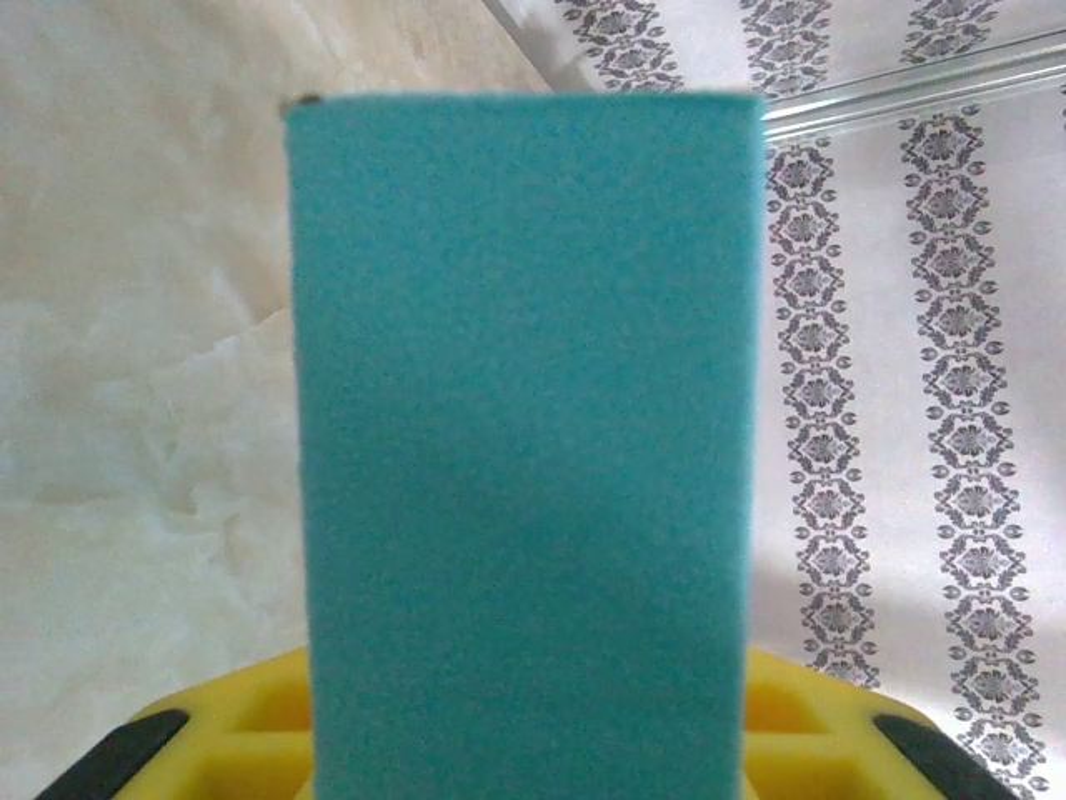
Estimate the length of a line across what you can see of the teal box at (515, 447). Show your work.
Real size ≈ 3.5 cm
Endpoints: (302, 447), (752, 447)
Apparent size = 752 - 302 = 450 px
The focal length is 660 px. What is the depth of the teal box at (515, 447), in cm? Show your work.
Depth = focal length × real size / apparent size = 660 × 3.5 / 450 = 5.1 cm
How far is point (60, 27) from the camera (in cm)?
18.8
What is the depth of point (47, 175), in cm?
18.2
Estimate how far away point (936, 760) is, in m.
0.057
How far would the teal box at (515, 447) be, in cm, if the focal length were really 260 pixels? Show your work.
Depth = focal length × real size / apparent size = 260 × 3.5 / 450 = 2.0 cm
